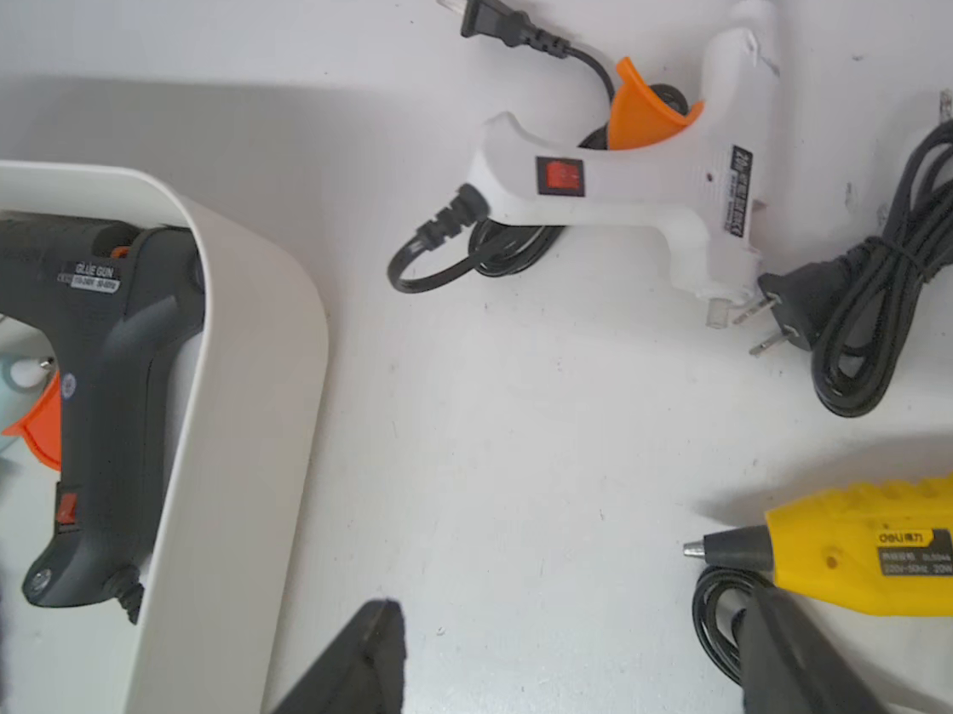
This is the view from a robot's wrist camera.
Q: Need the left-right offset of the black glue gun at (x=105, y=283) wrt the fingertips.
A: left 0.169m
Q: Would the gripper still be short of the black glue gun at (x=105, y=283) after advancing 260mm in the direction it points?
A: no
